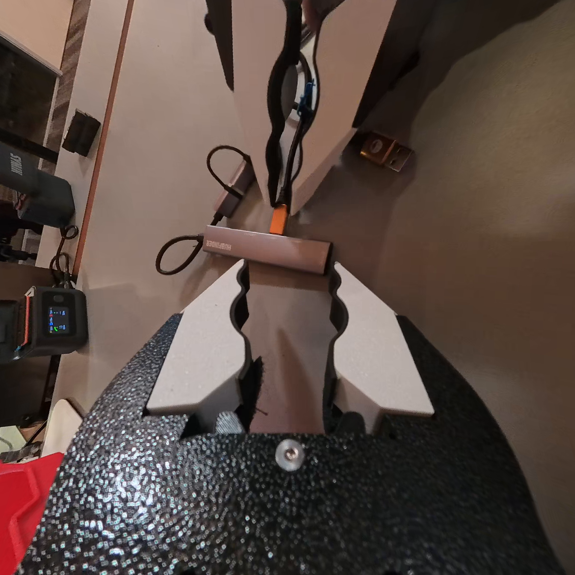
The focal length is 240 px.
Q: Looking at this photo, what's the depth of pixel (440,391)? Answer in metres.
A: about 0.066 metres
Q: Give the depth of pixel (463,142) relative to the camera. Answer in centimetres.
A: about 12.7 centimetres
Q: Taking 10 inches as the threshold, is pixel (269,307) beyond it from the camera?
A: no
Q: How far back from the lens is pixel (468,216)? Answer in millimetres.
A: about 122 millimetres
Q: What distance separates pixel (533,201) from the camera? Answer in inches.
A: about 4.4 inches
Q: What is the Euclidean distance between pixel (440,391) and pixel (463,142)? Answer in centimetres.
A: about 13.2 centimetres
